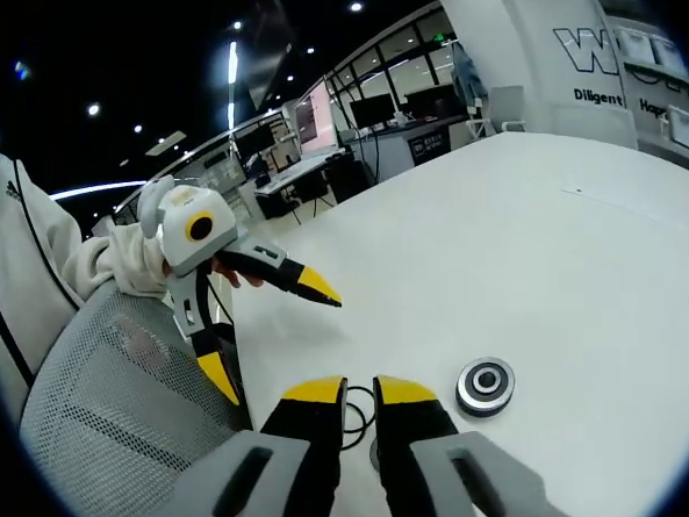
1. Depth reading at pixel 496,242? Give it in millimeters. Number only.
273
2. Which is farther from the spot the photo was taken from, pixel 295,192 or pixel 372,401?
pixel 295,192
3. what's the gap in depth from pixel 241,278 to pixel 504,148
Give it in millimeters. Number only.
143
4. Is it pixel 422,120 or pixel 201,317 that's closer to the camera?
pixel 201,317
